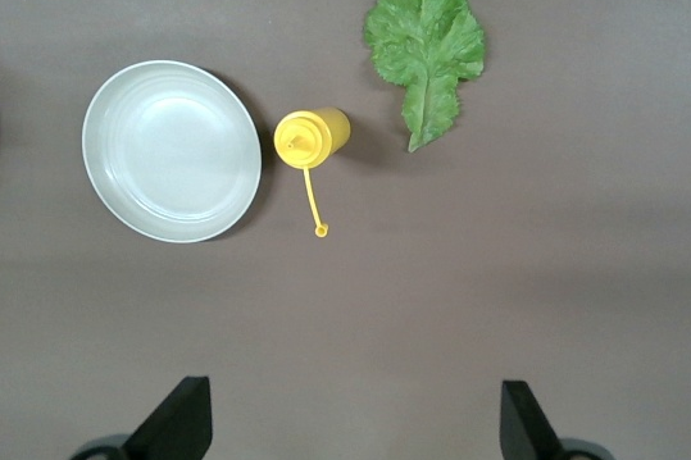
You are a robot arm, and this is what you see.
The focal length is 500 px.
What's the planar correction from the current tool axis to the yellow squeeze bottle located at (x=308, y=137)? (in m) In gripper coordinates, pointing the fingers straight at the yellow squeeze bottle located at (x=308, y=137) calls for a shift of 0.054 m to the left and 0.091 m up.
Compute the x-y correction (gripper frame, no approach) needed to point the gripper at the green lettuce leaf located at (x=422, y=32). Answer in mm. To center the green lettuce leaf located at (x=422, y=32) on the tool axis, the gripper moves 43 mm to the right and 199 mm up.
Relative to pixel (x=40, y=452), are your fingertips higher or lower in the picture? In the picture, the fingertips appear higher than pixel (x=40, y=452).
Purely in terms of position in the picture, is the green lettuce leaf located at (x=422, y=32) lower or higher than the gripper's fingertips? The green lettuce leaf located at (x=422, y=32) is higher in the picture.
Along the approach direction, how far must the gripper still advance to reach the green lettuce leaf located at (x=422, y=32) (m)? Still 0.358 m.
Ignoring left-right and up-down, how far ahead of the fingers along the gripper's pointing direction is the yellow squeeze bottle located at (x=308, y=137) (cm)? About 24.0 cm, forward only.
